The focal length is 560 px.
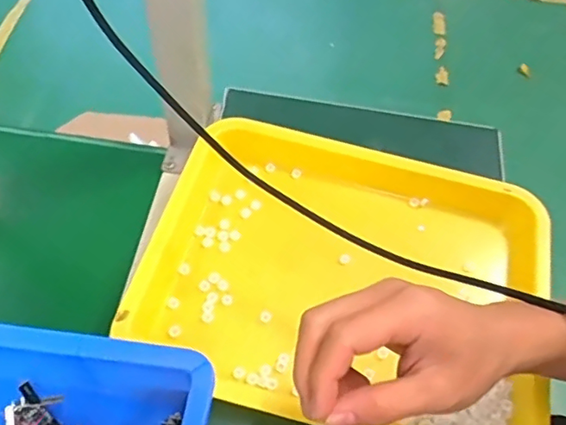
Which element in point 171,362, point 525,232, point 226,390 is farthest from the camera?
point 525,232

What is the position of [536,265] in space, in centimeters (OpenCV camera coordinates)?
(23.1, 4.9, 50.1)

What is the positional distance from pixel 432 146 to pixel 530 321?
324 millimetres

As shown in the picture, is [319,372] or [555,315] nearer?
[319,372]

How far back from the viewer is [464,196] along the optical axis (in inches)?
20.54

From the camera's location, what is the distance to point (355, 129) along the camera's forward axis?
63.3cm

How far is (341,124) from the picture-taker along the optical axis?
633 millimetres

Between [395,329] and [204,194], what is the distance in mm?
293

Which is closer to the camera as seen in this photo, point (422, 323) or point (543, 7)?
point (422, 323)

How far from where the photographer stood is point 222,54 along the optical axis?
6.861 ft

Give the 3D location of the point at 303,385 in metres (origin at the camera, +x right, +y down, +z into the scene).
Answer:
(0.010, 0.087, 0.279)

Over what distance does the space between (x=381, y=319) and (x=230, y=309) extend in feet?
0.698

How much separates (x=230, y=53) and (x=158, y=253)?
170.6 cm

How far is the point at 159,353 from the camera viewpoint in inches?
14.39

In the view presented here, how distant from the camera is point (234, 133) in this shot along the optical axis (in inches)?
21.36

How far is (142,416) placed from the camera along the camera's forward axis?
406 mm

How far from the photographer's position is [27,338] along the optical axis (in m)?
0.369

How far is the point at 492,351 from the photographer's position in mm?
289

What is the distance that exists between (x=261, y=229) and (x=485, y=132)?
0.906 ft

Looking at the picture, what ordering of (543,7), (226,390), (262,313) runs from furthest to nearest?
(543,7)
(262,313)
(226,390)

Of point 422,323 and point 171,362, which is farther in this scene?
point 171,362

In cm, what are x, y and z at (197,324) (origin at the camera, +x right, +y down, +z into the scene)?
(-6.9, 9.1, 45.2)

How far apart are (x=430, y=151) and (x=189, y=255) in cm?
29.8
